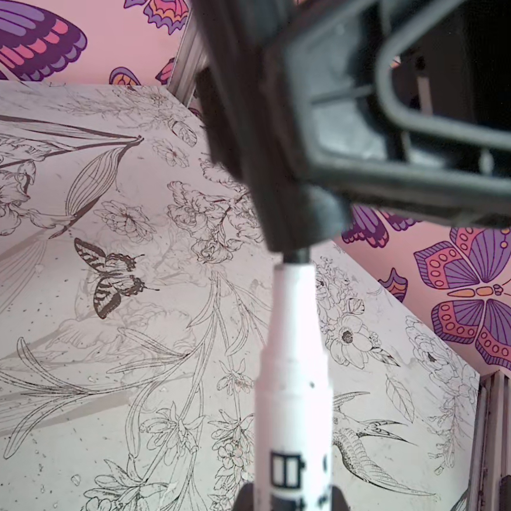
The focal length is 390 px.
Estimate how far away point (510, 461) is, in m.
0.504
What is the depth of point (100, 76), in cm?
59.9
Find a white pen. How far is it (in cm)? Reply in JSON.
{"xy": [293, 386], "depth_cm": 6.3}
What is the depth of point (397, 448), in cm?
41.9
